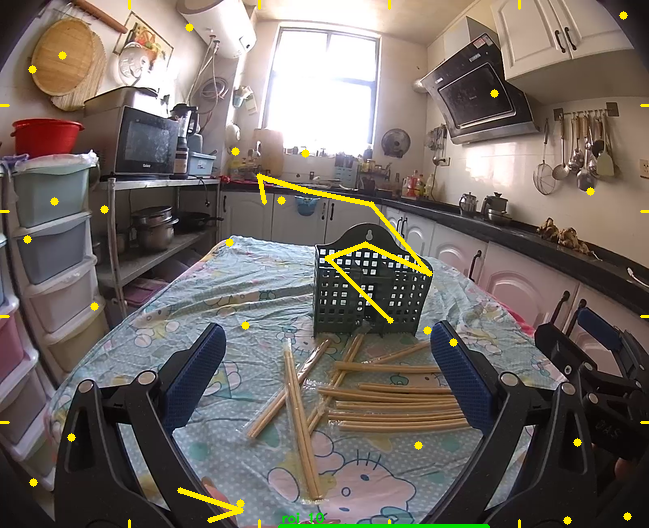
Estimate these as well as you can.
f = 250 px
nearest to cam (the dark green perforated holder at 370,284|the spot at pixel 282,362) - The spot at pixel 282,362
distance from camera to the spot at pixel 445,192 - 1870 mm
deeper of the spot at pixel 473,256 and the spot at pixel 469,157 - The spot at pixel 469,157
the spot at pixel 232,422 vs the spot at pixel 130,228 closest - The spot at pixel 232,422
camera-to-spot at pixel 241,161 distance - 2066 mm
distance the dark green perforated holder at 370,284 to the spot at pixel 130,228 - 1230 mm
